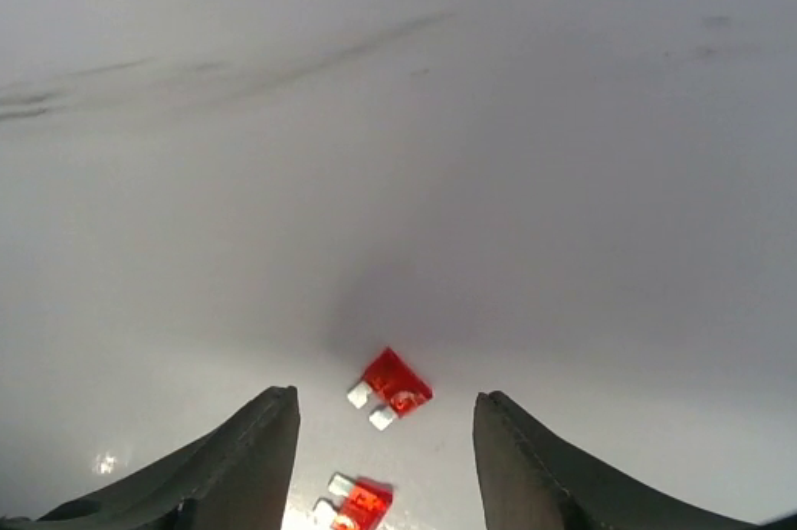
What left-right shift would put the TCP in line with the small red fuse located at <367, 503>?

left 0.3 centimetres

